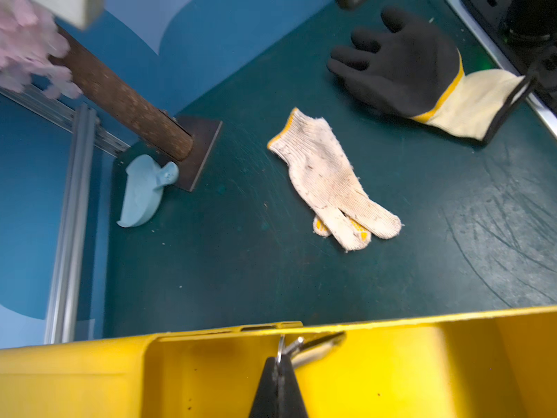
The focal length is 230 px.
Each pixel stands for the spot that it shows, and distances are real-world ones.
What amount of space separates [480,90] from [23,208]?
2.233ft

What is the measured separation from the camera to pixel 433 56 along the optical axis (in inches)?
11.42

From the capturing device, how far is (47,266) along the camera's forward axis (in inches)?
15.50

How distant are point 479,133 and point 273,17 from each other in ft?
1.271

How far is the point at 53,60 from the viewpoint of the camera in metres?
0.265

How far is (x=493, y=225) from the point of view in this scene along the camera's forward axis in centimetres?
23.8

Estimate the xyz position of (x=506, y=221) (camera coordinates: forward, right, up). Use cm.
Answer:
(23.5, 22.9, -1.2)

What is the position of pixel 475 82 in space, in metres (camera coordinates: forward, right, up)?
(0.270, 0.221, 0.132)

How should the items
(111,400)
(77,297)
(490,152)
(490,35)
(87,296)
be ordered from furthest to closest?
(87,296) → (77,297) → (490,35) → (490,152) → (111,400)

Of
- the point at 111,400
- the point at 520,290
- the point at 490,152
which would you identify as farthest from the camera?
the point at 490,152

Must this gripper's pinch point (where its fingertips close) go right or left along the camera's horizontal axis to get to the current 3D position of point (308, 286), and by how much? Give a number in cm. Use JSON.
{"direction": "right", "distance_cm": 3.9}

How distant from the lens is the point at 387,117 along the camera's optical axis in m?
0.321

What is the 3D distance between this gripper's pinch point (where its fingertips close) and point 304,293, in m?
0.212

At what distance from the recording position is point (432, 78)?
0.285m

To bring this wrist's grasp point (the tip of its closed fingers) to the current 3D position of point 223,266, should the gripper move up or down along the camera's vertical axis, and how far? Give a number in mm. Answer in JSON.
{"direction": "down", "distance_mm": 29}

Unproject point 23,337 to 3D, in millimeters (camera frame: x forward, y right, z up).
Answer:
(342, -386, -181)

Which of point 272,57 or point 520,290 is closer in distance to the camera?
point 520,290

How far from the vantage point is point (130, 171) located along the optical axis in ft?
1.676

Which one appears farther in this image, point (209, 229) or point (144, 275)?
point (144, 275)

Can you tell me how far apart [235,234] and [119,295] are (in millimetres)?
277

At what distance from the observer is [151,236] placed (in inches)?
17.78

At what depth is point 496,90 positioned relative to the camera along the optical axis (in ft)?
0.851

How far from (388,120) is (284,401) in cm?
33.5

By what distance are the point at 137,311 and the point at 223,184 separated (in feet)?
0.862

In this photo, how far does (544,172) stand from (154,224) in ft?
1.831

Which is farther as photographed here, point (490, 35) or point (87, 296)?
point (87, 296)

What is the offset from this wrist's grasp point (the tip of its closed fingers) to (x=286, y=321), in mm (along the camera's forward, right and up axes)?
(200, 10, -80)
